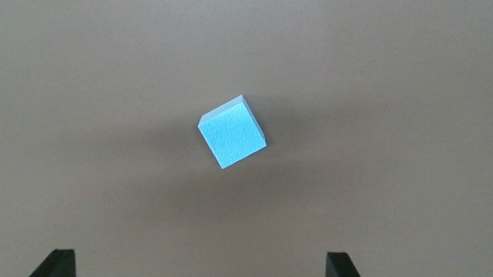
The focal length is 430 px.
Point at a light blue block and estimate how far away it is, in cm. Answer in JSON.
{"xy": [232, 134], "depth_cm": 49.6}
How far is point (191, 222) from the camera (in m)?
0.58
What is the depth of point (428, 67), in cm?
53.7
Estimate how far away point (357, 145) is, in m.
0.56
